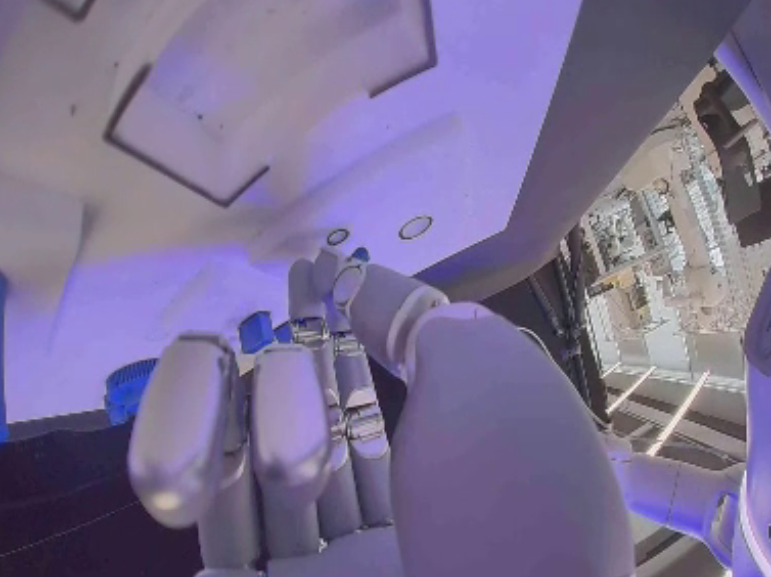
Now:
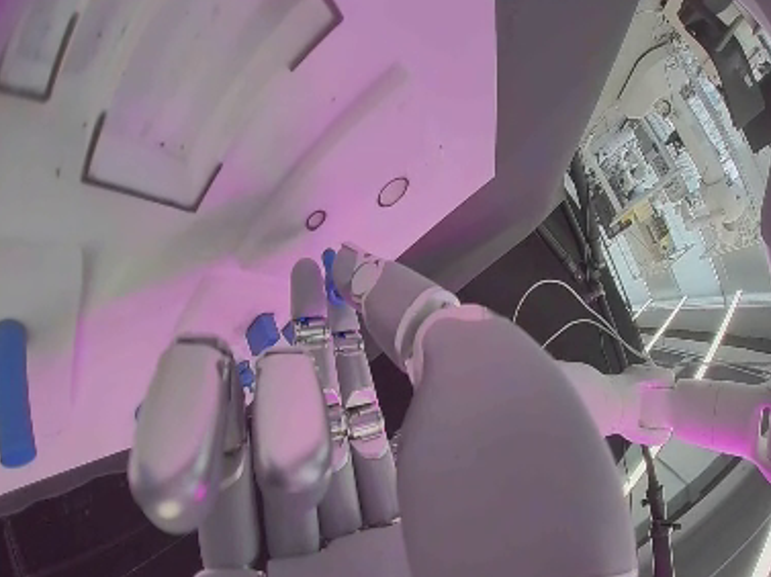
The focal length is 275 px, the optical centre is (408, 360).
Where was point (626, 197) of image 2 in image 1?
[612, 262]
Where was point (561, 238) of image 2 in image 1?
[548, 292]
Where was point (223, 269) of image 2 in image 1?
[230, 262]
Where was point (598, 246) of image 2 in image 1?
[581, 308]
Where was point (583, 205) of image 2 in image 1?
[574, 267]
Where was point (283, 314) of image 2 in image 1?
[280, 313]
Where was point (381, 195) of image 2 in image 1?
[404, 228]
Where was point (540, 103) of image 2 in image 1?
[565, 175]
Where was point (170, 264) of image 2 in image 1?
[176, 246]
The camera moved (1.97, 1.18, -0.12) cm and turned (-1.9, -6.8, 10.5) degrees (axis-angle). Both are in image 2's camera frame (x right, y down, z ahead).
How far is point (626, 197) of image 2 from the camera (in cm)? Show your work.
Same point in image 1: (612, 262)
Lens distortion: too large to triangulate
Depth by eye ≈ 239.1 cm
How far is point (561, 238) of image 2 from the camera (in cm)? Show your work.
Same point in image 1: (548, 292)
Lens distortion: too large to triangulate
Depth by eye ≈ 64.3 cm
